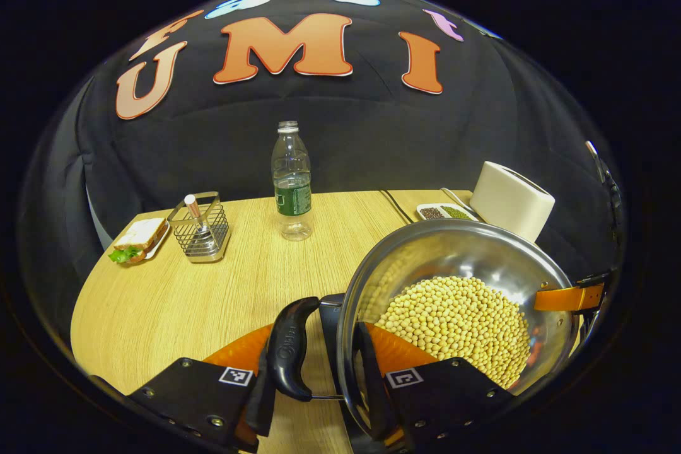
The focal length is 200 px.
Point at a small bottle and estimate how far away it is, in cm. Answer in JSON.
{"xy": [289, 155], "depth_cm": 25.1}
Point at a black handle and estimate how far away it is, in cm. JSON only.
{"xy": [286, 347], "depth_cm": 8.7}
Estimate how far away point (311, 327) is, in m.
0.200
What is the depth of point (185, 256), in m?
0.287
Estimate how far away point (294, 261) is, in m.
0.288
